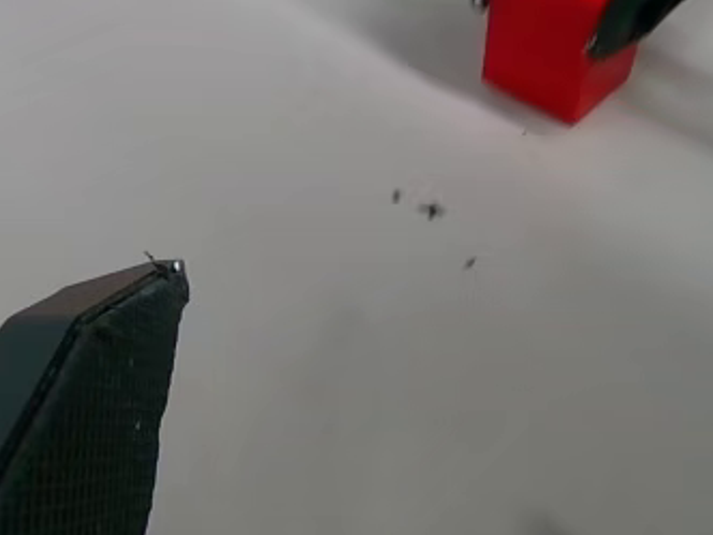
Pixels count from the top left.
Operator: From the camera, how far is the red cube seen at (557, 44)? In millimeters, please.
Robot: 204
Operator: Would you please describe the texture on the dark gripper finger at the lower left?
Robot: It has a fine grid-like texture of small ridges.
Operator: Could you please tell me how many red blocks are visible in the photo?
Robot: There is one red block visible.
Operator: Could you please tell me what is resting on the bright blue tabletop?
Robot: The surface is actually pale grey or white rather than bright blue, and a block is resting on it.
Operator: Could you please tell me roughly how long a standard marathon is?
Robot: A standard marathon is about 42.2 kilometres, or 26.2 miles, long.
